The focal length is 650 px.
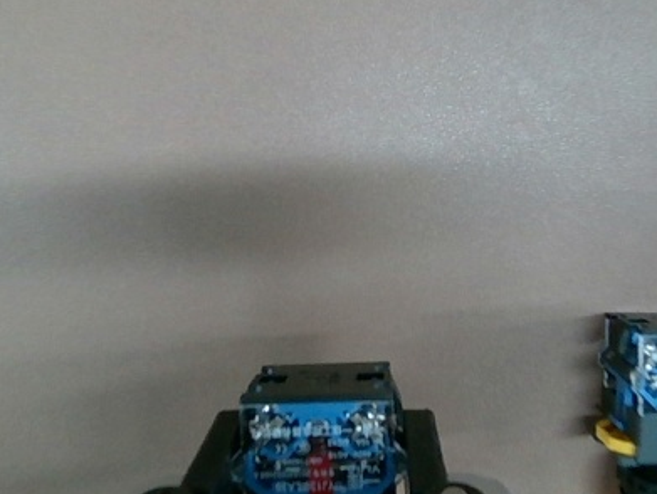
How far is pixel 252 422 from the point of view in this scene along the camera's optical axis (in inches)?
5.86

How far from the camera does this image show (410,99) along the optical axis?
0.201 metres

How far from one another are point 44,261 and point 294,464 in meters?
0.116

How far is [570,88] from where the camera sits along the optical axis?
0.196m

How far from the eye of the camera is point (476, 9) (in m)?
0.195

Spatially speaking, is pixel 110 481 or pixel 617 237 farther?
pixel 110 481

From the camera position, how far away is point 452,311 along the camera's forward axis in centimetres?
20.8

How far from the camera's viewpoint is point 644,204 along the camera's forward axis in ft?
0.654

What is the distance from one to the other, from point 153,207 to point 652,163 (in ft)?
0.521

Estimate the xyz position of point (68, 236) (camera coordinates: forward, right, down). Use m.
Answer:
(0.214, -0.083, -0.004)

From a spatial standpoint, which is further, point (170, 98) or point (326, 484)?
point (170, 98)

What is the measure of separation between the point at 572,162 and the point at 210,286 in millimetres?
121

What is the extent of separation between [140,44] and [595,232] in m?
0.156

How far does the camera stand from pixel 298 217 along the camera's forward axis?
0.682ft

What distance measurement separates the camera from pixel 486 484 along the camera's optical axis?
0.704 ft

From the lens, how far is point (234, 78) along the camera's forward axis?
0.204 metres

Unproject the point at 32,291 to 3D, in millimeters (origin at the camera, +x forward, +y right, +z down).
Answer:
(217, -96, 14)

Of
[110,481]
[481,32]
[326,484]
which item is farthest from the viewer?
[110,481]

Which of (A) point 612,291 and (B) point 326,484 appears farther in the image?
(A) point 612,291

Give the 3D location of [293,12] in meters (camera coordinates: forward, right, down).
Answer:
(0.200, -0.011, -0.073)

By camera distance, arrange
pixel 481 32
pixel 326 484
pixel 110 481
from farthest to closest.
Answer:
pixel 110 481 > pixel 481 32 > pixel 326 484

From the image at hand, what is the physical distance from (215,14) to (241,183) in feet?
0.176

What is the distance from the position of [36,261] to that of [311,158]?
0.312ft
